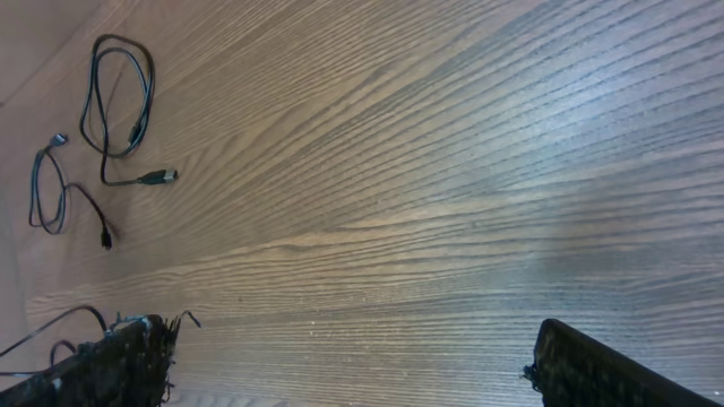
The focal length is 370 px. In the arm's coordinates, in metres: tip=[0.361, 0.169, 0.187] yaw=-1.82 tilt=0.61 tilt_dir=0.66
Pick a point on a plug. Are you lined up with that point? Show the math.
Plug: pixel (164, 175)
Going straight down, the gripper lands at: (490, 233)
Offset right in the picture: about -0.379 m
Offset up in the picture: about 0.040 m
Picture right, in the arm's axes = (cos(yaw), sin(yaw)) = (cos(-1.82), sin(-1.82)) = (-0.247, -0.969)
Picture up, in the arm's axes = (-sin(yaw), cos(yaw)) = (0.969, -0.247)
Move = offset right * picture right + offset up * picture up = -0.379 * (-0.247, -0.969) + 0.040 * (0.969, -0.247) = (0.132, 0.357) m
Goal = tip + move = (0.361, 0.169) + (0.132, 0.357) = (0.493, 0.526) m
Distance to move = sqrt(0.132^2 + 0.357^2) = 0.381 m
Lined up (within 0.02 m)? 0.381 >= 0.02, so no
